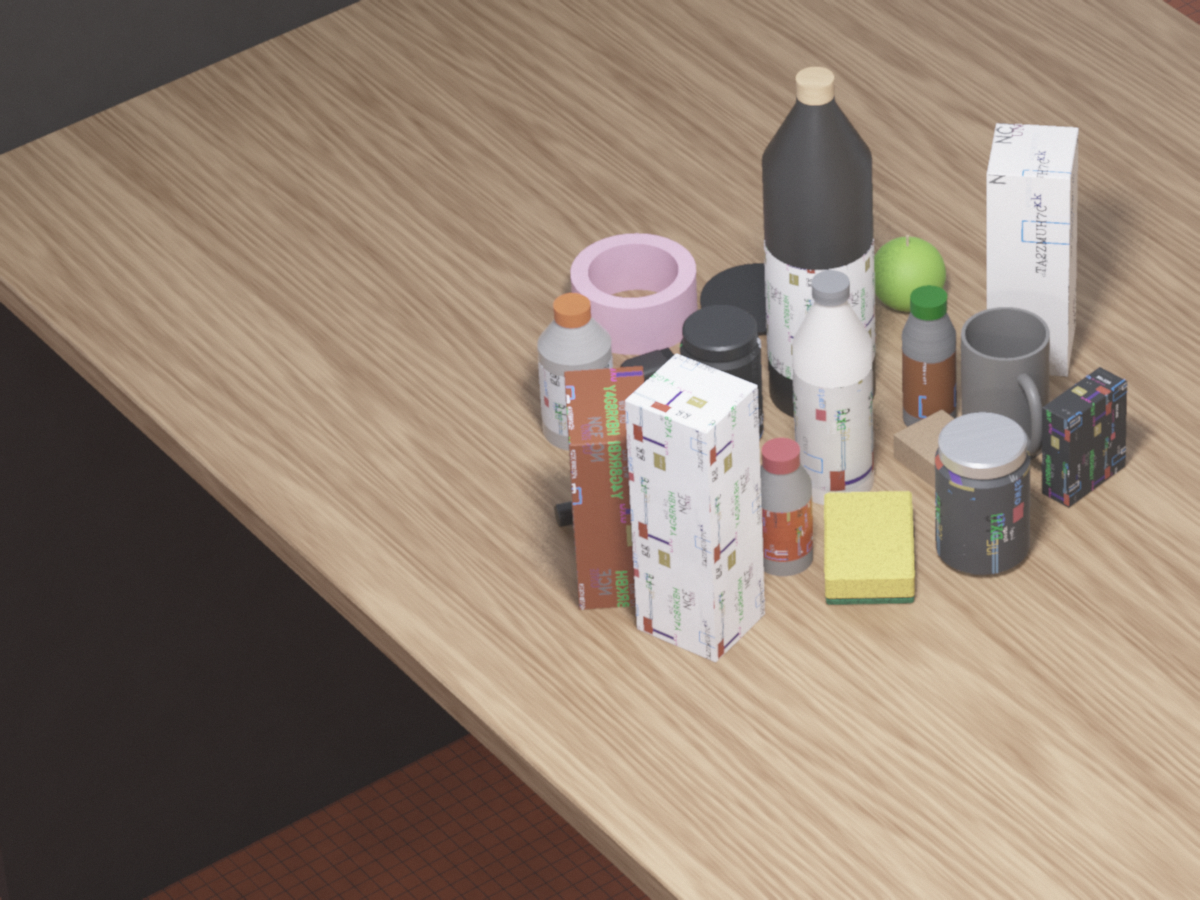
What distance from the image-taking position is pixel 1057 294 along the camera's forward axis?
14.021ft

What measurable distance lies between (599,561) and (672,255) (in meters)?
0.40

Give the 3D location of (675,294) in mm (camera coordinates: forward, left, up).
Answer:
(4357, -63, 129)

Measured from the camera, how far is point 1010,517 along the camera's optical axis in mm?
4095

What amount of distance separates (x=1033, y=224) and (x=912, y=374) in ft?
0.51

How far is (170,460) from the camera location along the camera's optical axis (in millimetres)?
4955

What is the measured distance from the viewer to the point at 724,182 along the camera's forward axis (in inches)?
179.54

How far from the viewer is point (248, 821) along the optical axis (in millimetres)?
5271

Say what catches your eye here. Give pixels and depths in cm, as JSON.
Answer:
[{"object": "box", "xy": [696, 506], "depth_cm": 397.6}]

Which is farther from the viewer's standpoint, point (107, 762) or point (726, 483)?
point (107, 762)

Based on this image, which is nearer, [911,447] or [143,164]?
[911,447]

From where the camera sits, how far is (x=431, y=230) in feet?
14.85

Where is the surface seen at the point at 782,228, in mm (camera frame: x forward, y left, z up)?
(4183, -145, 176)

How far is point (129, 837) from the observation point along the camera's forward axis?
5179mm

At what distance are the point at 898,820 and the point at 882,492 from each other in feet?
1.16

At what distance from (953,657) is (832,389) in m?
0.24

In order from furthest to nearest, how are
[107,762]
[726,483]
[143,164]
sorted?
[107,762], [143,164], [726,483]

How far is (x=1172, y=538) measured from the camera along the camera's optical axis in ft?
13.64
